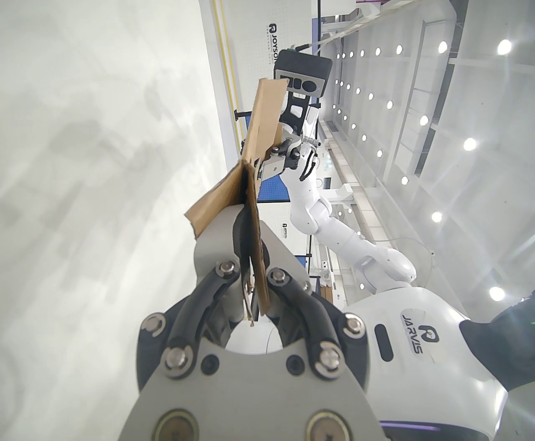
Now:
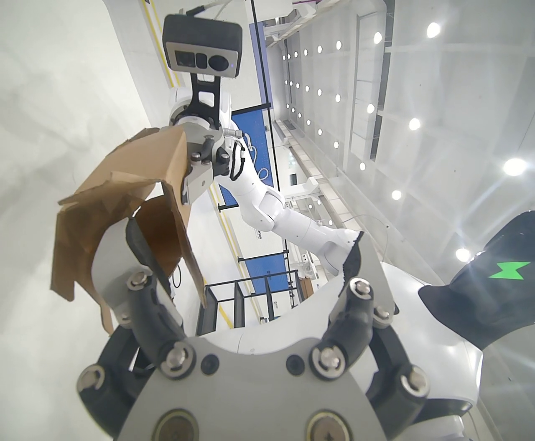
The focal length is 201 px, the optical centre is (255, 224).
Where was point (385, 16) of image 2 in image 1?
[453, 26]
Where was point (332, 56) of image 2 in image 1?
[390, 60]
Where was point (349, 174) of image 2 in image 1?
[388, 187]
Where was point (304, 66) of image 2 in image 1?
[359, 67]
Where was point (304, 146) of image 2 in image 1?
[344, 151]
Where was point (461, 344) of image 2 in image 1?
[490, 381]
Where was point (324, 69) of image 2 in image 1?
[379, 73]
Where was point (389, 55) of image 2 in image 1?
[452, 67]
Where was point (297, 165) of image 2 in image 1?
[334, 169]
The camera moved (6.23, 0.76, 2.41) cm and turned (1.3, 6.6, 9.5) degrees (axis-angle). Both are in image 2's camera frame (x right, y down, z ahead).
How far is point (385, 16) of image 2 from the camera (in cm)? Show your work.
Same point in image 1: (453, 26)
Lens distortion: too large to triangulate
Depth by eye ≈ 328.4 cm
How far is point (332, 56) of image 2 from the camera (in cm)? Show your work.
Same point in image 1: (390, 60)
Lens distortion: too large to triangulate
Depth by eye ≈ 490.1 cm
